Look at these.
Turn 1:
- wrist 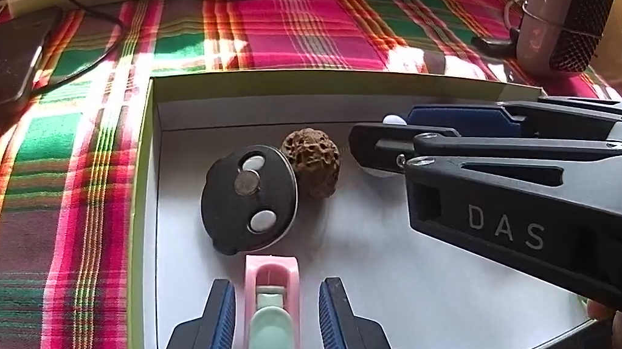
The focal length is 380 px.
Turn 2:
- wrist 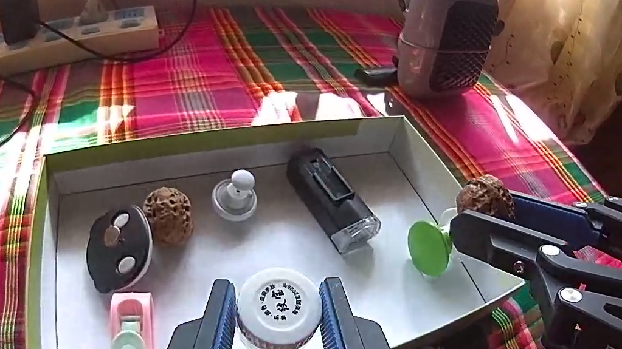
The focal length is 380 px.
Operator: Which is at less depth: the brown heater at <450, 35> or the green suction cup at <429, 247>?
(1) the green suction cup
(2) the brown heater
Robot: 1
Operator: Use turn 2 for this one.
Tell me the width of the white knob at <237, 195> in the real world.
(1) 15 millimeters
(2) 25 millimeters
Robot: 2
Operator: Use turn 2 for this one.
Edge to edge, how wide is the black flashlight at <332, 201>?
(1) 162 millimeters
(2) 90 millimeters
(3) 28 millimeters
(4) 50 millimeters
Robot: 3
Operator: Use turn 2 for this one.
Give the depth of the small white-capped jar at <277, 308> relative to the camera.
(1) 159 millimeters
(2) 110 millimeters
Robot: 2
